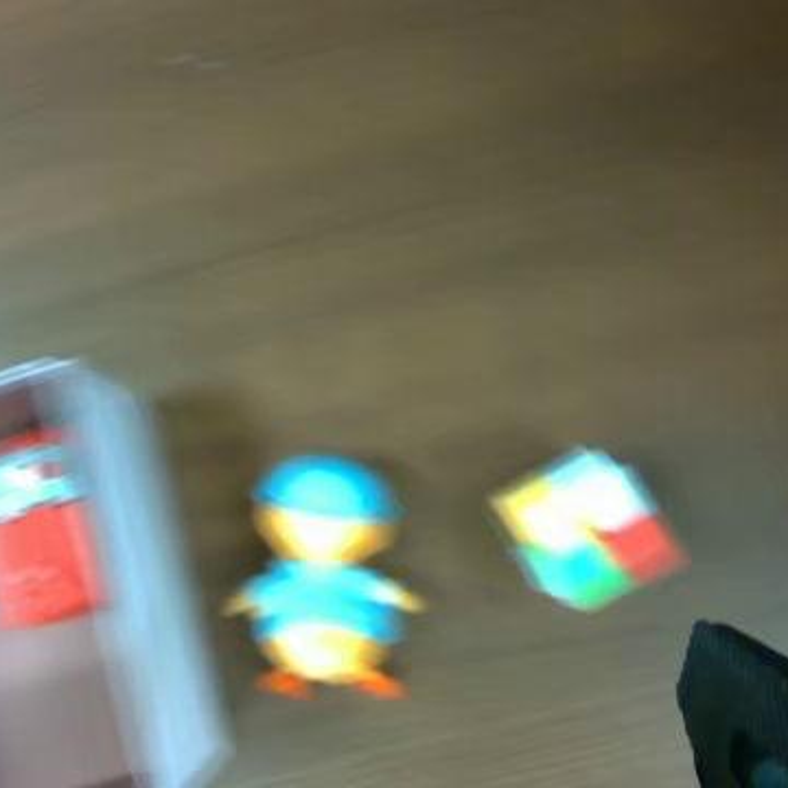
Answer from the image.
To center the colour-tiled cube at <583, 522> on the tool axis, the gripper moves 11 centimetres right and 11 centimetres down.
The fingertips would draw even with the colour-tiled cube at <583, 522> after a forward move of 18 centimetres.
